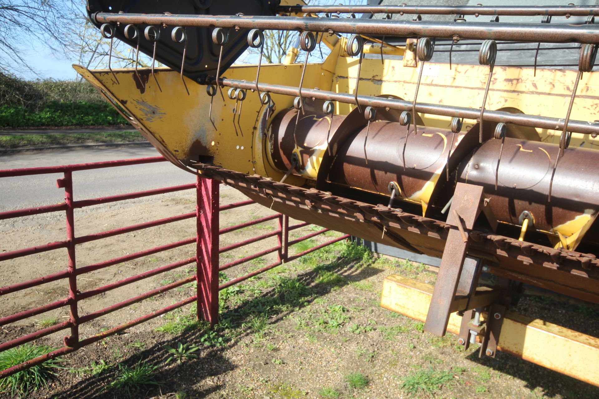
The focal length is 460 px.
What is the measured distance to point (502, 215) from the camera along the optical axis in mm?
2242

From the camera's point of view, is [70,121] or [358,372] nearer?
[358,372]

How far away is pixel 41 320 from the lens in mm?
3781

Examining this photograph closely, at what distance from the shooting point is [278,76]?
326 cm

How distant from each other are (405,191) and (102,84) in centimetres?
165

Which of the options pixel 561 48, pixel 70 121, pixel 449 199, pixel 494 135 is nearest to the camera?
pixel 494 135

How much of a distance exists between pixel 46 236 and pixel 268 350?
152 inches

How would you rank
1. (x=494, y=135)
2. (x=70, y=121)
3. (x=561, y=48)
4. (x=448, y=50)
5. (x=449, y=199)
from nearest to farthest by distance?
(x=494, y=135) → (x=449, y=199) → (x=561, y=48) → (x=448, y=50) → (x=70, y=121)

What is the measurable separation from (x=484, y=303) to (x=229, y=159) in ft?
5.75

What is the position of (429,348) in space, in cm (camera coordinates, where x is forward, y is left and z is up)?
(372, -105, -120)

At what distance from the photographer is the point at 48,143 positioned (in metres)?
13.4

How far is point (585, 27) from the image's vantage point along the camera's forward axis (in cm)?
139

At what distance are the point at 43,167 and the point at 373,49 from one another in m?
2.54

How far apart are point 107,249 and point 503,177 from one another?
469cm

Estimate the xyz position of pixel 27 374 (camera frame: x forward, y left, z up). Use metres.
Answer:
(2.98, 1.76, -1.13)

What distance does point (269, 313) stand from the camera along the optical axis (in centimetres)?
417

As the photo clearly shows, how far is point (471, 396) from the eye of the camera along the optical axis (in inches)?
123

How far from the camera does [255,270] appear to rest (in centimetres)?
502

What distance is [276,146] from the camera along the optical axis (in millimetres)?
3080

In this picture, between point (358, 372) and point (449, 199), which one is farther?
point (358, 372)

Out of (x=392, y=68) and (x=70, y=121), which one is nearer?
(x=392, y=68)

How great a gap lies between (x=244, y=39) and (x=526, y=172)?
69.7 inches

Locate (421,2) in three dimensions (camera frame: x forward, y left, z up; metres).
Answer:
(4.52, -1.19, 1.94)
